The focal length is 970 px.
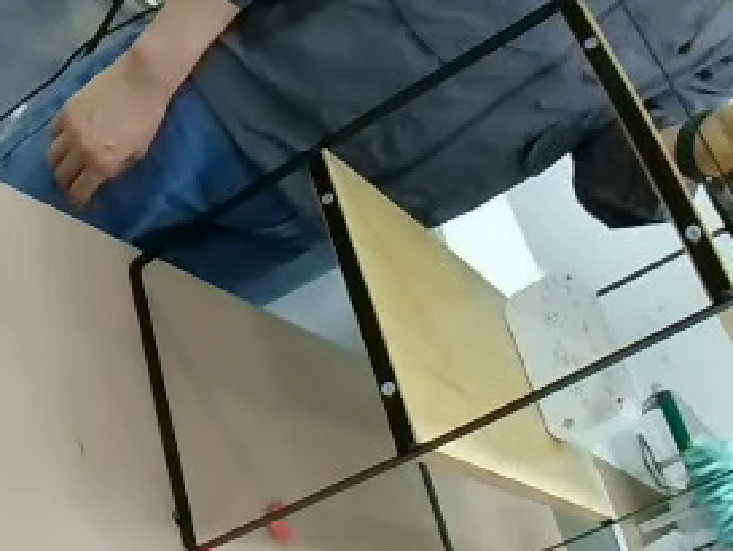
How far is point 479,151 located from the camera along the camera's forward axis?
798 mm

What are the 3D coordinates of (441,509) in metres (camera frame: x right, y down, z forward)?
(0.076, 0.227, 0.930)

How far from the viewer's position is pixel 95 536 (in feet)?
1.599

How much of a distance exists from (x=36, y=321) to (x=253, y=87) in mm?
293

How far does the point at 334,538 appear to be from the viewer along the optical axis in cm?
71.4

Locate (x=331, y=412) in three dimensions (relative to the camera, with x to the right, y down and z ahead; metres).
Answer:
(-0.029, 0.115, 0.815)

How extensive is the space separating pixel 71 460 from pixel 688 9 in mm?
568

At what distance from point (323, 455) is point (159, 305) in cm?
19.2

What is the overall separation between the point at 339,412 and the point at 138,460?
29.8 centimetres

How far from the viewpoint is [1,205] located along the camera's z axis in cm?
55.4

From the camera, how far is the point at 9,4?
203.7 centimetres

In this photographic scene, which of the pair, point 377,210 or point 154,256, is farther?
point 154,256

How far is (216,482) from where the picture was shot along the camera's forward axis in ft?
2.013

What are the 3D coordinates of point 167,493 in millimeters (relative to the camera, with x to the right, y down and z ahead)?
(-118, 130, 562)

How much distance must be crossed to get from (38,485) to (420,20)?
432 millimetres

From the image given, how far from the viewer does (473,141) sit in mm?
785

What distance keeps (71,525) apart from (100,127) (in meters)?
0.320

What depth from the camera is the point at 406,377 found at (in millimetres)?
528

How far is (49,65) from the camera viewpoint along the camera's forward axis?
2077 millimetres
